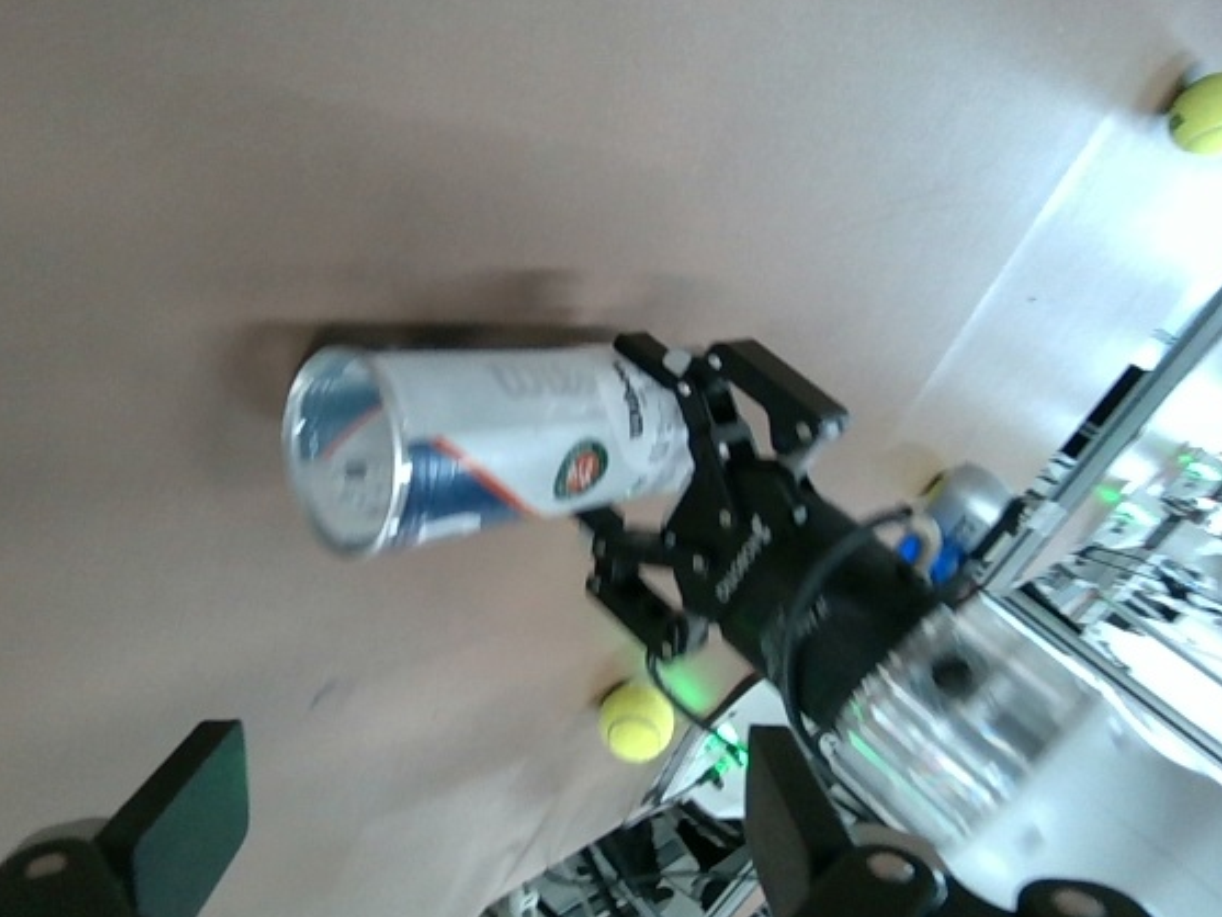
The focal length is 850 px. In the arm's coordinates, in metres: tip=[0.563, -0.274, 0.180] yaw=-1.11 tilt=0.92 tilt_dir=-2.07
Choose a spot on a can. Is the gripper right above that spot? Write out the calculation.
Can: pixel (417, 446)
Where the gripper would land: (153, 313)
Offset right in the picture ≈ 0.051 m
Offset up in the picture ≈ -0.037 m
Picture right, in the arm's axes = (cos(yaw), sin(yaw)) = (cos(-1.11), sin(-1.11)) = (0.445, -0.896)
Picture up, in the arm's axes = (-sin(yaw), cos(yaw)) = (0.896, 0.445)
Move = offset right × picture right + offset up × picture up = 0.051 × (0.445, -0.896) + (-0.037) × (0.896, 0.445) = (-0.010, -0.062) m
Goal = tip + move = (0.563, -0.274) + (-0.010, -0.062) = (0.553, -0.336) m
Length of the move = √((-0.010)² + (-0.062)²) = 0.063 m
Lined up (within 0.02 m)? 0.063 ≥ 0.02, so no
